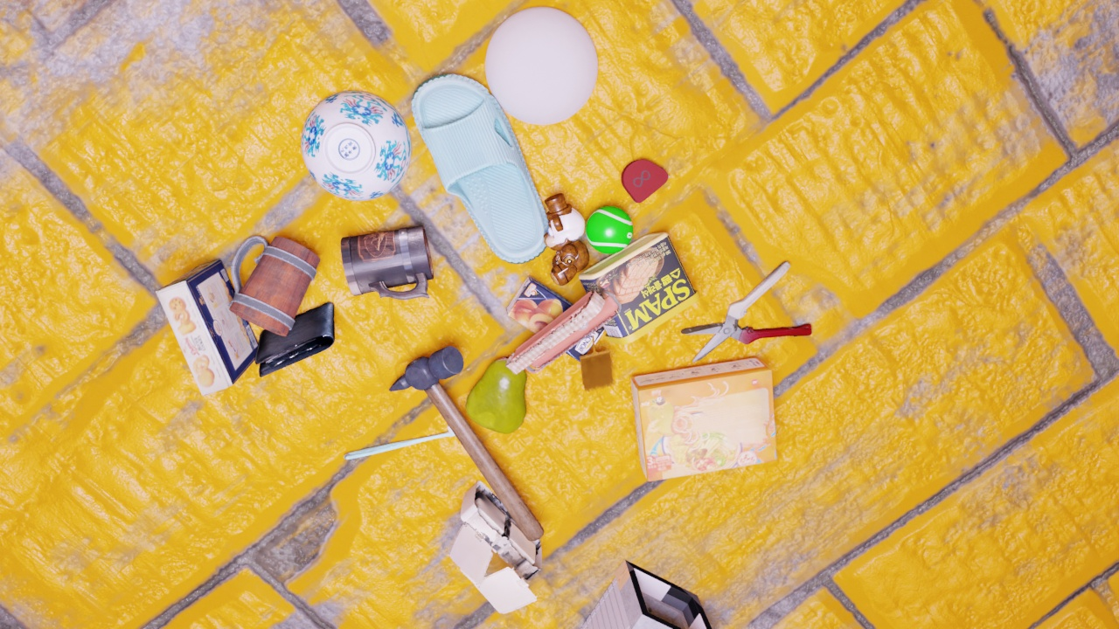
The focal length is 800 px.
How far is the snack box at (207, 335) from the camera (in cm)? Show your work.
Opposite edges: (187, 275), (234, 381)
Actual size across the view ≈ 15.1 cm
Size in the image = sqrt((234 - 187)^2 + (381 - 275)^2) = 116 px
Distance = focal length * actual size / size in the image = 800 * 15.1 / 116 = 104.1 cm
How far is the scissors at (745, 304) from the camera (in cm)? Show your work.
Opposite edges: (696, 361), (806, 323)
Actual size across the view ≈ 17.2 cm
Size in the image = sqrt((806 - 696)^2 + (361 - 323)^2) = 116 px
Distance = focal length * actual size / size in the image = 800 * 17.2 / 116 = 118.6 cm
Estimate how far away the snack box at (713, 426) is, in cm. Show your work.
Opposite edges: (636, 430), (773, 407)
Actual size across the view ≈ 20.3 cm
Size in the image = sqrt((773 - 636)^2 + (430 - 407)^2) = 139 px
Distance = focal length * actual size / size in the image = 800 * 20.3 / 139 = 116.8 cm
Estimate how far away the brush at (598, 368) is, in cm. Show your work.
Opposite edges: (592, 345), (592, 389)
Actual size across the view ≈ 6.2 cm
Size in the image = 389 - 345 = 44 px
Distance = focal length * actual size / size in the image = 800 * 6.2 / 44 = 112.7 cm
